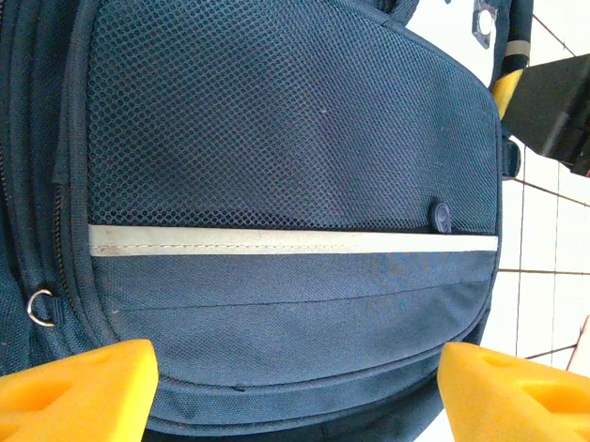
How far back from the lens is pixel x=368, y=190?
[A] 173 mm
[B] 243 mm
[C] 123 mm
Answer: [A]
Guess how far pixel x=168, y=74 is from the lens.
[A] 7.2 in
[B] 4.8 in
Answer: [B]
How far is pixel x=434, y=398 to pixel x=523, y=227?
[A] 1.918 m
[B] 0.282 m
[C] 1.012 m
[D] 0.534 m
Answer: [B]
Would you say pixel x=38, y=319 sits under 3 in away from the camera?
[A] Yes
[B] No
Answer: [B]
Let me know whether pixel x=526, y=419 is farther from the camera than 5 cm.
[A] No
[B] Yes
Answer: [B]
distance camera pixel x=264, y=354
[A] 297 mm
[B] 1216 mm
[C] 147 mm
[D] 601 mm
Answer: [C]
